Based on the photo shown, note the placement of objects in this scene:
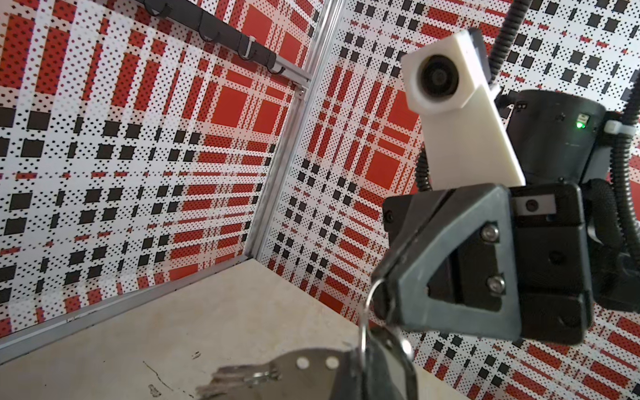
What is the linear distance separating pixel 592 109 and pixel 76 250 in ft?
2.168

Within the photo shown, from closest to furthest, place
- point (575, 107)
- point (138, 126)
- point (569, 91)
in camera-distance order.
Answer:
point (575, 107) < point (138, 126) < point (569, 91)

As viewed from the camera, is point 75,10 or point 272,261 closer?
point 75,10

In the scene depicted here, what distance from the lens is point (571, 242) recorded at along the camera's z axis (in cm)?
12.6

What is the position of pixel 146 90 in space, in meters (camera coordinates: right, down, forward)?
(-0.249, -0.152, 0.493)

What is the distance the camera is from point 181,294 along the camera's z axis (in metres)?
0.644

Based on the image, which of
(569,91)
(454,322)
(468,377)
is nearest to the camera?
(454,322)

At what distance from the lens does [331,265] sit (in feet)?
2.682

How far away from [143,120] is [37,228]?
189mm

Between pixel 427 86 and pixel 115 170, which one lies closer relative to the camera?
pixel 427 86

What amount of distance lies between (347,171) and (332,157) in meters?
0.052

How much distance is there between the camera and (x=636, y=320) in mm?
531

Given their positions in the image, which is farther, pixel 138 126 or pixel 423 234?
pixel 138 126

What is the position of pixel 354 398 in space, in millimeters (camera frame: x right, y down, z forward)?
(9, 43, 73)

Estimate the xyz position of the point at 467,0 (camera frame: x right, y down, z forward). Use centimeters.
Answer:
(31.6, -39.9, 61.4)

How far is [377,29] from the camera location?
27.81 inches

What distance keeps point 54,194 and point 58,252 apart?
9.5 centimetres

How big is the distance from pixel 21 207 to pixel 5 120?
4.36 inches

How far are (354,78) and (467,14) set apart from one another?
279mm

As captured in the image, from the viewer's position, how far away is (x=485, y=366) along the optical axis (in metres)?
0.669

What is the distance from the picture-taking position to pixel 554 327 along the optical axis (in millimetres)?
125

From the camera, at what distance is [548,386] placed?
2.010ft

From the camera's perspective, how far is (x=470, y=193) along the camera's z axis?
134mm
